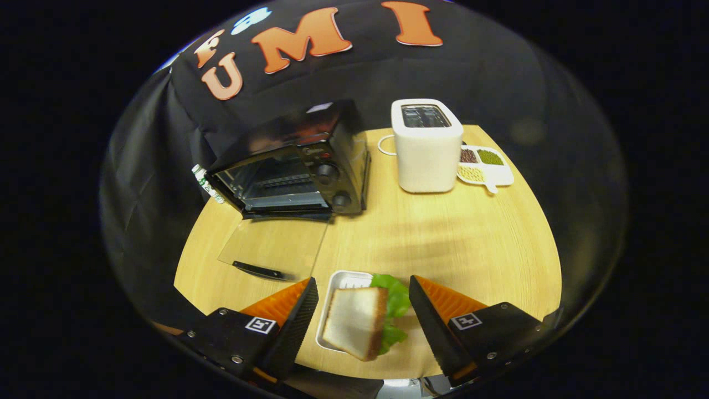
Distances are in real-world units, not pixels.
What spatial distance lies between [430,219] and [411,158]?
13.0 centimetres

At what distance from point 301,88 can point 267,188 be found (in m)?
0.468

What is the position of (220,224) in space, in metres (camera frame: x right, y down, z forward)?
(-0.446, 0.066, 0.454)

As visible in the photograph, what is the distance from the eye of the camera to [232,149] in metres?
0.324

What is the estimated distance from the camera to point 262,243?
0.362 metres

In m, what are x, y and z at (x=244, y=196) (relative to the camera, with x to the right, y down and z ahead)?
(-0.296, -0.030, 0.399)

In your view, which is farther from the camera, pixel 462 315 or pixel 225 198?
pixel 225 198

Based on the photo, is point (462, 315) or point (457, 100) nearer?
point (462, 315)

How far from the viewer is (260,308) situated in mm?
85

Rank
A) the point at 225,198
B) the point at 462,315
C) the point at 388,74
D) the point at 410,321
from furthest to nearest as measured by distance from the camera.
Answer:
the point at 388,74 > the point at 225,198 > the point at 410,321 > the point at 462,315

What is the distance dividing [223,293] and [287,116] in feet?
1.712

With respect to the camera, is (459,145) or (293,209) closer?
(459,145)

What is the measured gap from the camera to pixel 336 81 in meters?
0.492

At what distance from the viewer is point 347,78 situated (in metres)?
0.480

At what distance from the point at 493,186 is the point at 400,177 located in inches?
8.33

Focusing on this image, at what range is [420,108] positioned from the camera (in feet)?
1.118

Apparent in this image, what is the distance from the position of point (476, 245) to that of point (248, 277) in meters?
0.453

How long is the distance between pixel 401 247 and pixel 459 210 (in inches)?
5.48

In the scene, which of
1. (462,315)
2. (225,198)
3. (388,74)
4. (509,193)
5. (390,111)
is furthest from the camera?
(390,111)

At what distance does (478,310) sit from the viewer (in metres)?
0.067

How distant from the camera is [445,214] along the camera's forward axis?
31.3 cm

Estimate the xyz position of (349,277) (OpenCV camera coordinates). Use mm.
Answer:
(-16, 123, 256)

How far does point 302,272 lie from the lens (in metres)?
0.297
